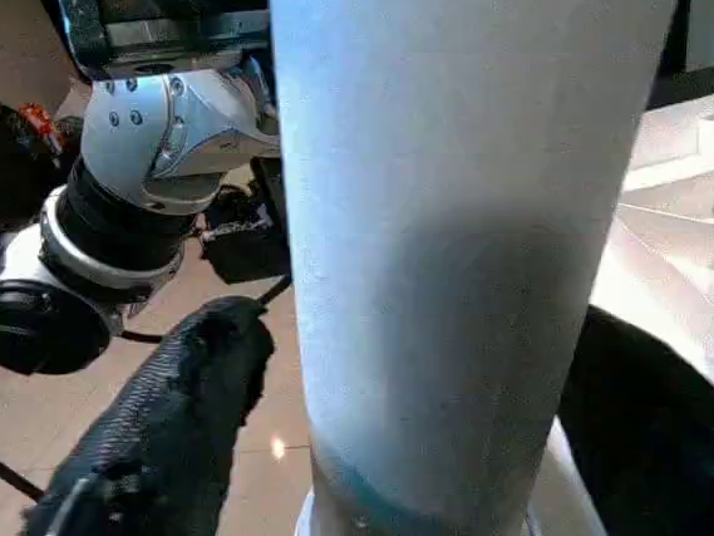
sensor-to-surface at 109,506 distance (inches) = 1.9
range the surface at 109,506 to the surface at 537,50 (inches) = 2.5
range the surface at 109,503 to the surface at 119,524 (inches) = 0.1
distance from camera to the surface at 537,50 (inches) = 2.0
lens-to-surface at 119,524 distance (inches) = 2.0
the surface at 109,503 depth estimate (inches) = 1.9
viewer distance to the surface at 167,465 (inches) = 2.2
